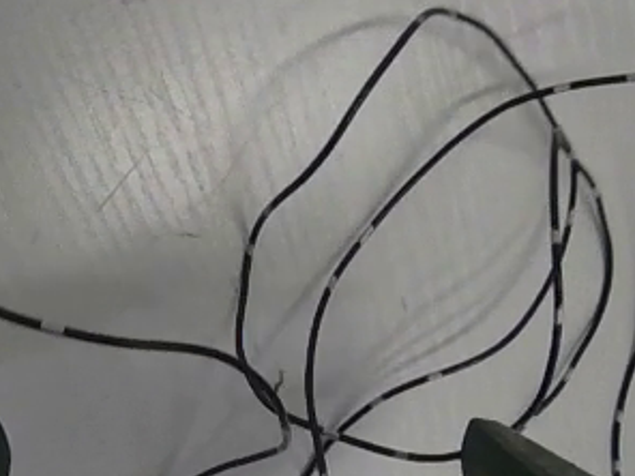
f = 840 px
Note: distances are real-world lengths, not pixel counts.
Prompt: Distance between the spot at (445, 380) and the spot at (290, 230) please
Round it.
Response: 2 inches

Prompt: Distance between the spot at (222, 363) and the spot at (453, 301) please
Round it.
Response: 2 inches

Prompt: Distance between the spot at (327, 348) and the spot at (372, 114) please
Round it.
Response: 2 inches

Prompt: From the camera, how far is the spot at (372, 114)? Round it.
Response: 7 inches

Prompt: How much distance separates the camera from the spot at (327, 348)? Round it.
Response: 7 inches

Prompt: Quick one: depth of the spot at (340, 181)? Round it.
Response: 7 inches

Prompt: What distance is the spot at (222, 363) from the camera at? Round it.
Response: 6 inches

Prompt: The spot at (453, 301): more than 3.3 inches from the lens or not?
Response: yes

